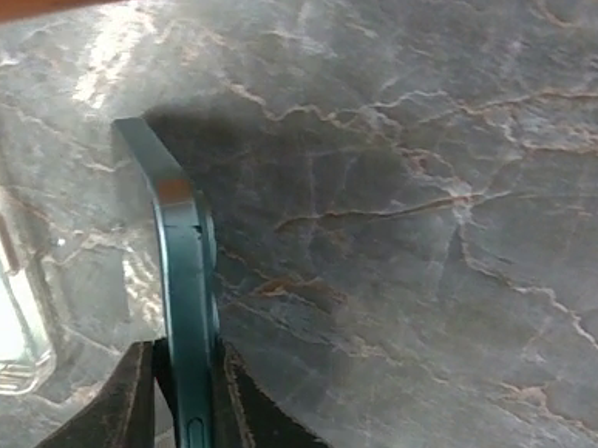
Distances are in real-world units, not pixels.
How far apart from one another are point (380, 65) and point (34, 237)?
0.370ft

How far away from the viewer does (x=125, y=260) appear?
18.8 centimetres

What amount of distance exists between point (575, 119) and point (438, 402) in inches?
3.01

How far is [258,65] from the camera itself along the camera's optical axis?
159 millimetres

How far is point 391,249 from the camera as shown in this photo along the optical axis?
166 millimetres

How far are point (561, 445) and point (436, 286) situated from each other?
0.169 ft

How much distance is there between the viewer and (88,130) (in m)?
0.177

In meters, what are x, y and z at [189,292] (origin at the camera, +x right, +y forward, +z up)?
(-0.021, 0.126, -0.013)

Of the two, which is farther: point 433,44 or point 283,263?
point 283,263

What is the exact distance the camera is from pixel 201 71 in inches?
6.41

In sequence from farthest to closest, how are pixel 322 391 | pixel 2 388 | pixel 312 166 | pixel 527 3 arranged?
pixel 2 388 > pixel 322 391 > pixel 312 166 > pixel 527 3

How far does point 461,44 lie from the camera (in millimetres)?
147

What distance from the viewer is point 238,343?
0.187 metres

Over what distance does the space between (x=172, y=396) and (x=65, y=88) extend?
9.2 cm

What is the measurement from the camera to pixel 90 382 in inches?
8.26

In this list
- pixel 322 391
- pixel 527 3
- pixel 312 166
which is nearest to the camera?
pixel 527 3

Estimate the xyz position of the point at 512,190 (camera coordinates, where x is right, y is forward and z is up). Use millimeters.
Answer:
(45, 154, 7)

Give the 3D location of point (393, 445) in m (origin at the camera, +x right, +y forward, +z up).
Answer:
(0.026, 0.186, -0.062)

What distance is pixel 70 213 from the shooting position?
0.188m

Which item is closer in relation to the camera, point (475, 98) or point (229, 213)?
point (475, 98)

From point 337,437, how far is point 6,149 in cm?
12.7
